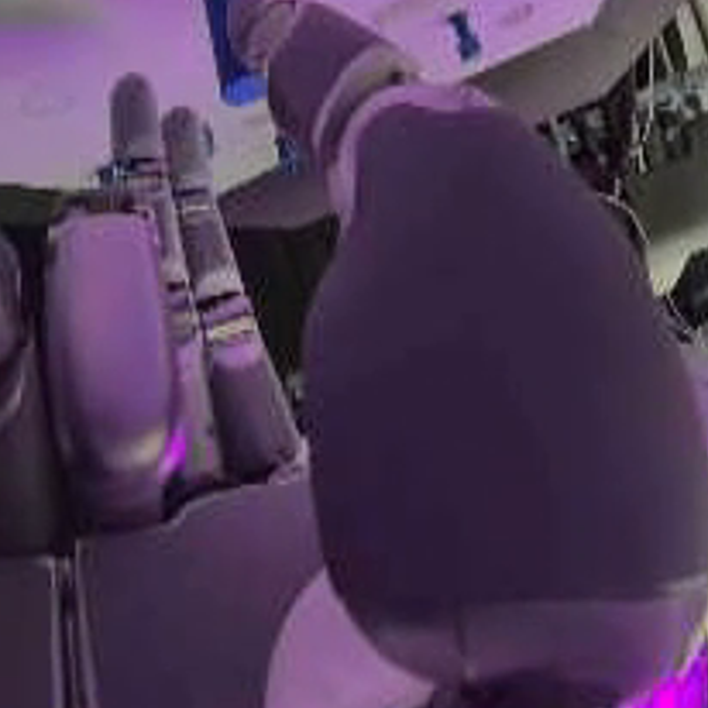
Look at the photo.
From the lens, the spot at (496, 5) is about 22.1 cm away.
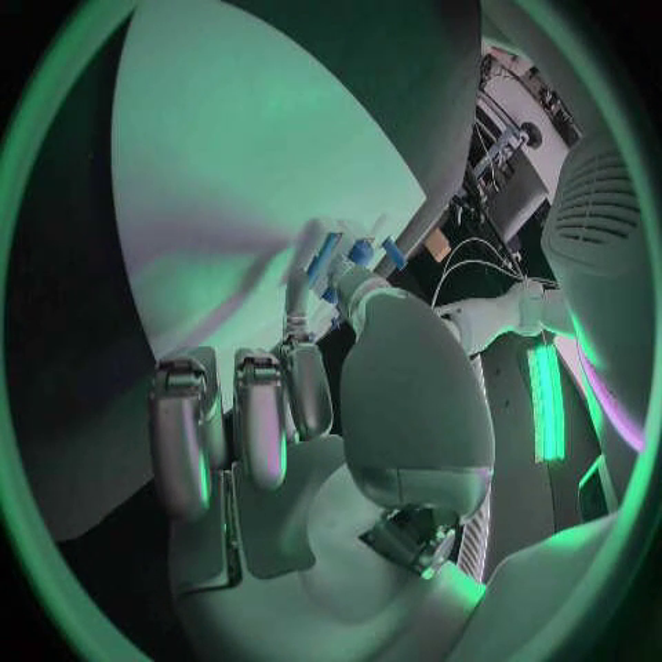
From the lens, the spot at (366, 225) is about 19.1 cm away.
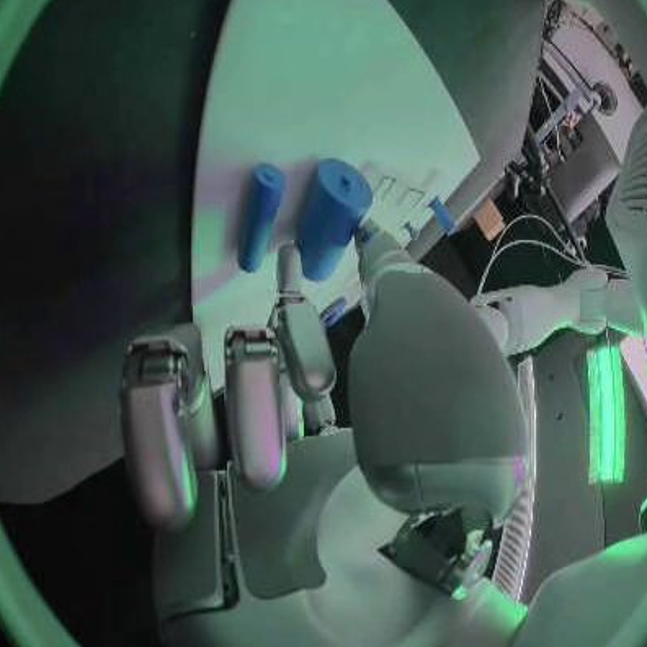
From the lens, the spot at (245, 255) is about 10.8 cm away.
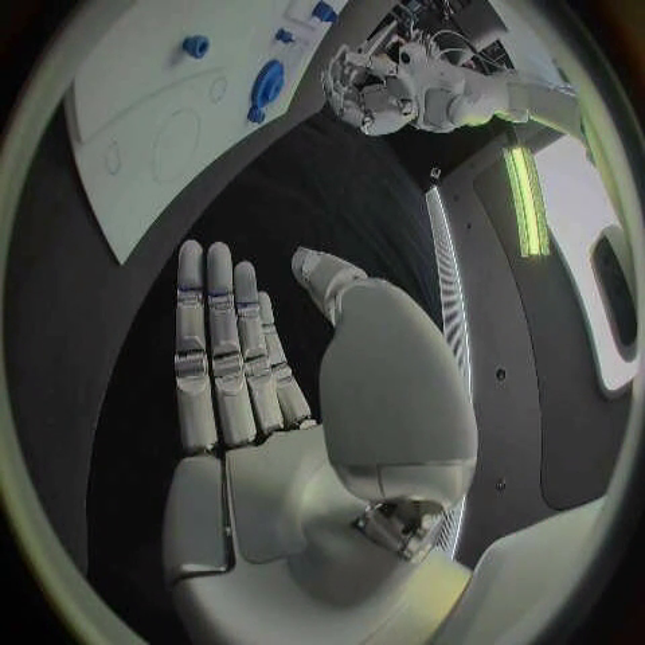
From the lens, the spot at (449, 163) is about 185.3 cm away.
